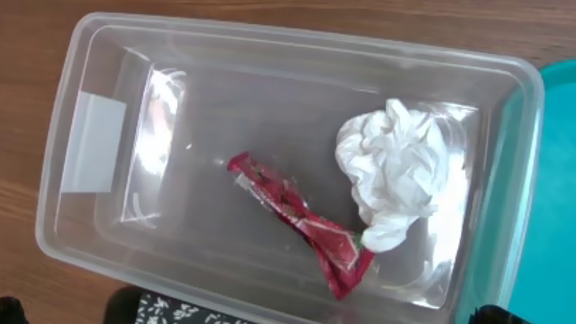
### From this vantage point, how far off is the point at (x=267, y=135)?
Maybe 40.2 centimetres.

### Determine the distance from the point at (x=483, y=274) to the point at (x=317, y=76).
Roughly 19.1 centimetres in a straight line.

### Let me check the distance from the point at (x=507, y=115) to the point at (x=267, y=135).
18.4 centimetres

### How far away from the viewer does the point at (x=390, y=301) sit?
The point at (x=390, y=301) sits about 37.4 centimetres away.

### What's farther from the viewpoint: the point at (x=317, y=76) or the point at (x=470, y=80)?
I'd go with the point at (x=317, y=76).

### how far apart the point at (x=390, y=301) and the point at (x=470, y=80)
About 18.2 centimetres.

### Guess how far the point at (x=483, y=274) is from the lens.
30.1 centimetres, roughly.

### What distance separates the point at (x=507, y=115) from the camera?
The depth is 31.9 centimetres.

